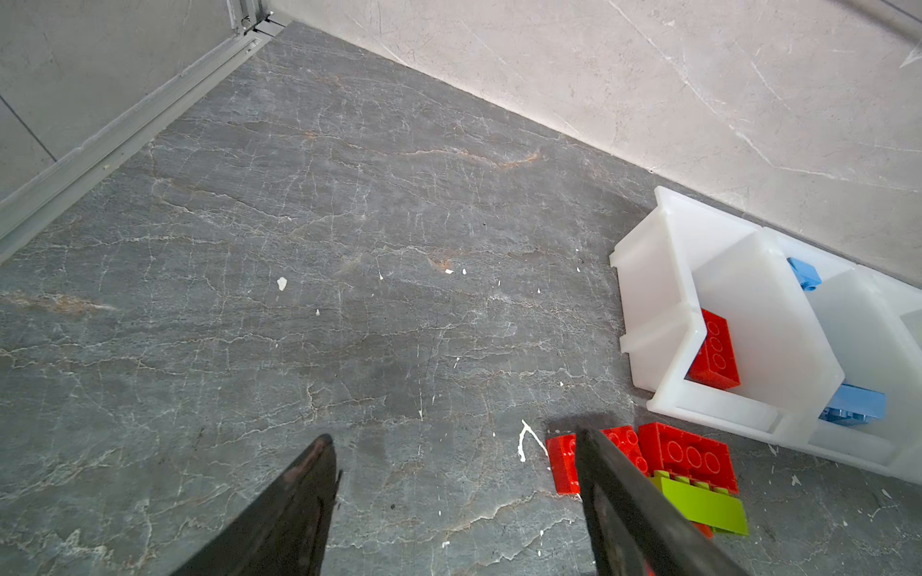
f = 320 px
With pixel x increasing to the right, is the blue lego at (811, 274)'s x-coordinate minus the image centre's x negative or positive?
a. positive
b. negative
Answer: a.
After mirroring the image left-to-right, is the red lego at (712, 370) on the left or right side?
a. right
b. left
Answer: b.
